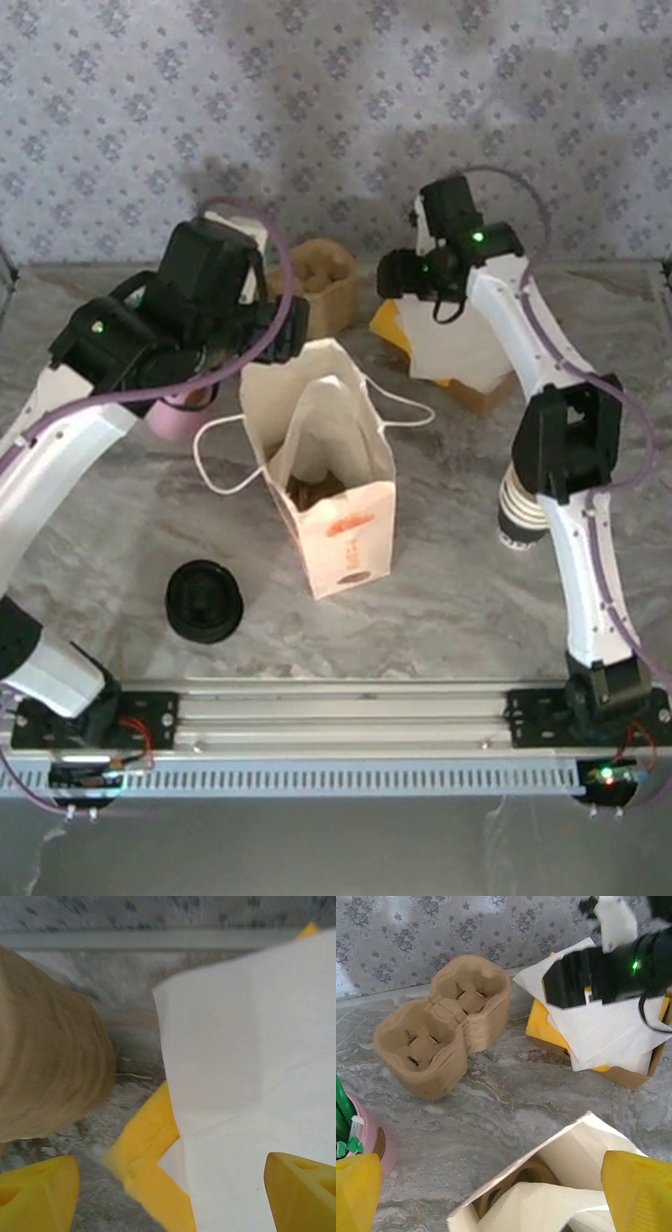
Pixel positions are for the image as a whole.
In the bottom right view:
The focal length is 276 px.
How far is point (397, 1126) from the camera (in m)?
0.445
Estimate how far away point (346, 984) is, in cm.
54.0
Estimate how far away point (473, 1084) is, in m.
0.479
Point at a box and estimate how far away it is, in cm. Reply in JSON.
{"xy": [630, 1077], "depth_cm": 45.2}
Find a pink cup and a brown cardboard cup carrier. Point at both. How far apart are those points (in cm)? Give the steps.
Pink cup: pixel (383, 1145), depth: about 36.0 cm
Brown cardboard cup carrier: pixel (441, 1029), depth: about 38.7 cm
Gap across the image: about 17.2 cm
Depth gap = 38.7 - 36.0 = 2.7 cm
Total distance = sqrt(gap across the image^2 + depth gap^2) = sqrt(17.2^2 + 2.7^2) = 17.4 cm
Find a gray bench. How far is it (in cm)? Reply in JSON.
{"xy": [504, 1098], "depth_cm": 47.0}
